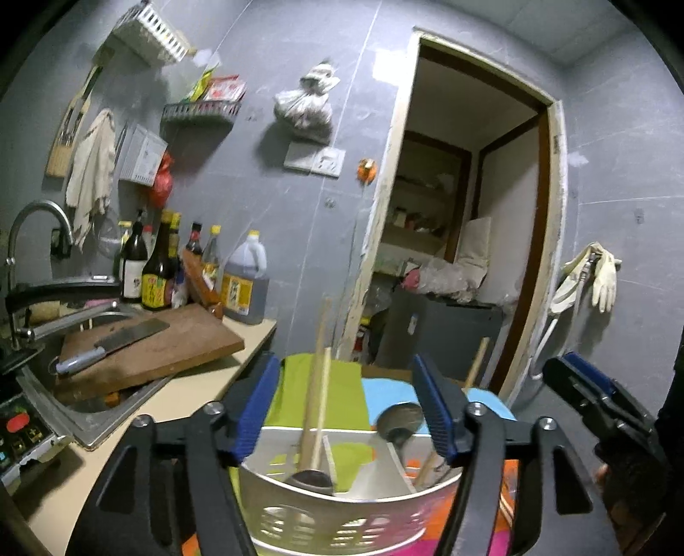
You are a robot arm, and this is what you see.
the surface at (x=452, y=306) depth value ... 1.181 m
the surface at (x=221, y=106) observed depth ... 0.574 m
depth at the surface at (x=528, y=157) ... 1.124 m
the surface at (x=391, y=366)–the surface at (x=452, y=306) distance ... 0.507 m
